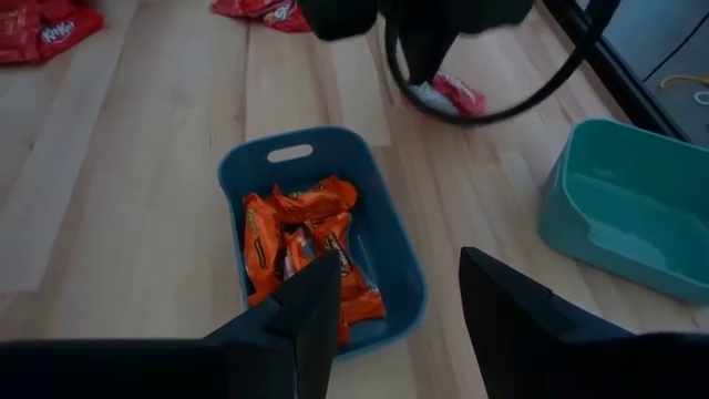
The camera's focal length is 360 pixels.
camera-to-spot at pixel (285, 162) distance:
28.0 cm
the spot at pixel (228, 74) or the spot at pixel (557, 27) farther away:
the spot at pixel (557, 27)
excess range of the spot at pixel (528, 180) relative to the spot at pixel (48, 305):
7.5 cm
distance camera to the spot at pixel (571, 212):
24.2 cm
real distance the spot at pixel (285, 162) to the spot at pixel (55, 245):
18.2 cm
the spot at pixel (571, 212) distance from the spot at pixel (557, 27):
32.8 cm
